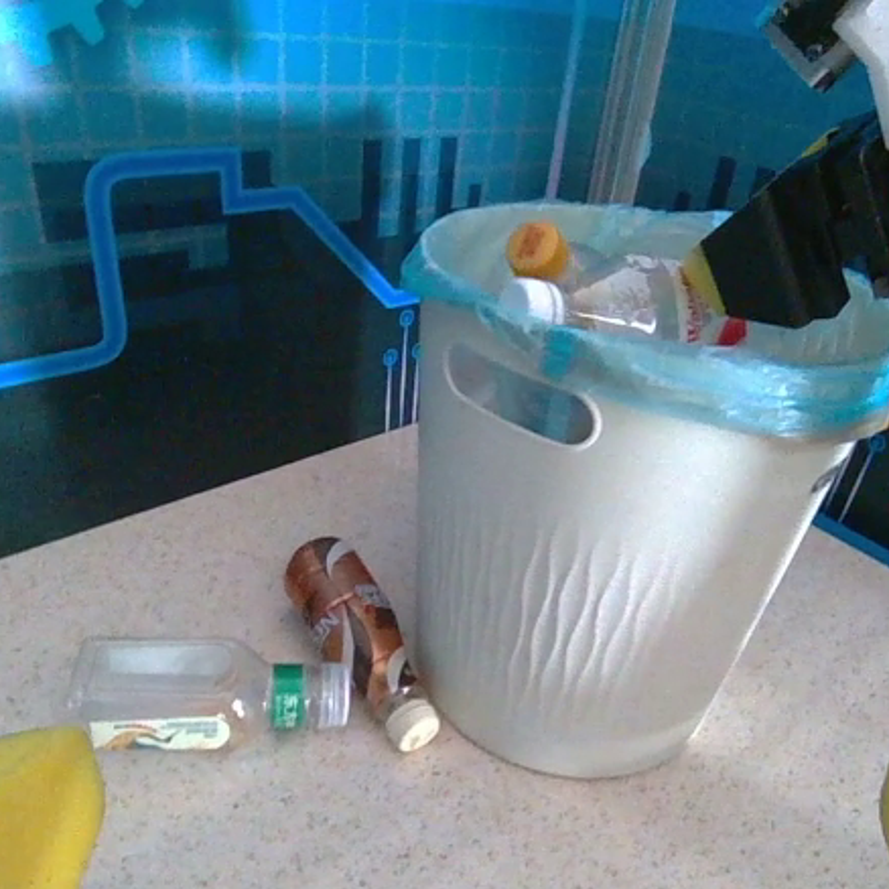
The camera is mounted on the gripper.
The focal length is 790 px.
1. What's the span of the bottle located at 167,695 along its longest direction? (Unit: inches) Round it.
6 in
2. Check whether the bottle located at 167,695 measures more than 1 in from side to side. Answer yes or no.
yes
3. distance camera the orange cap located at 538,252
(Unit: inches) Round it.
17 in
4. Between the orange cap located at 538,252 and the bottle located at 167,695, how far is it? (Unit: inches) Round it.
13 in
